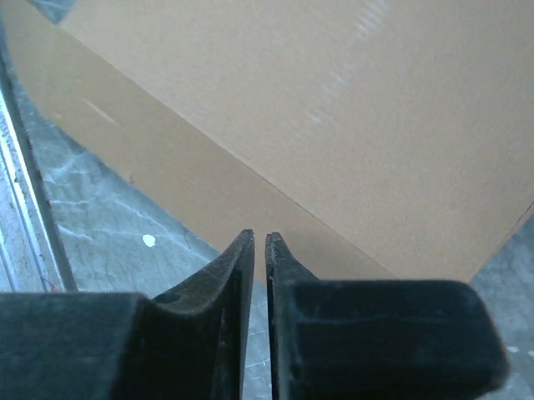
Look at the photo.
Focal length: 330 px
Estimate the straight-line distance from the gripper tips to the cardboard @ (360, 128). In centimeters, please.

around 7.1 cm

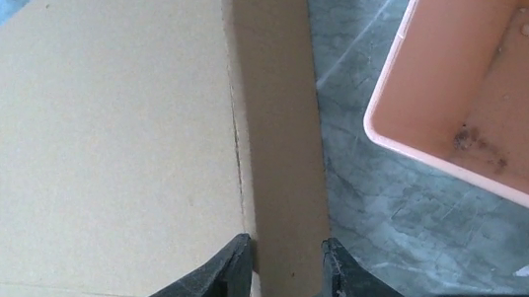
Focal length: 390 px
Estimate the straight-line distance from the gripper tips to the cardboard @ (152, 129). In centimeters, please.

around 8.5 cm

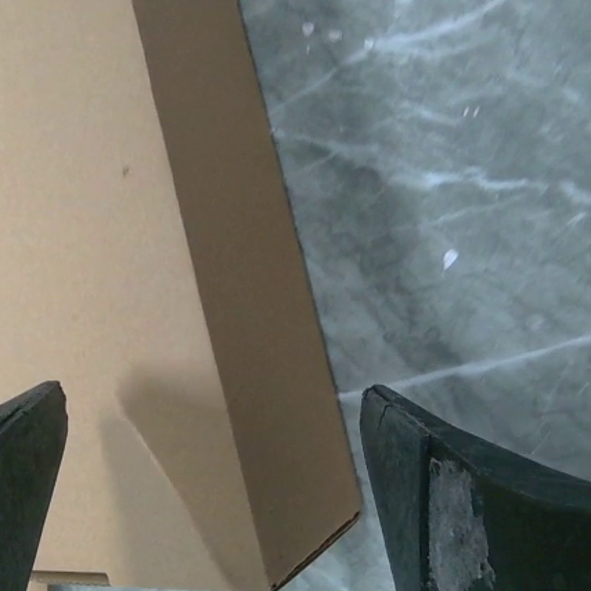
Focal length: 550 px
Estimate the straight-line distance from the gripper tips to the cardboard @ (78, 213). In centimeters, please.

around 6.9 cm

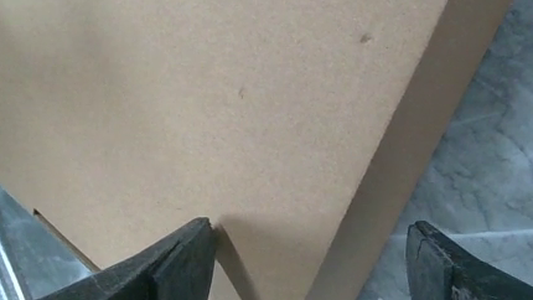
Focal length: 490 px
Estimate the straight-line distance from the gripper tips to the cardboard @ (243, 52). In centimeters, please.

around 5.6 cm

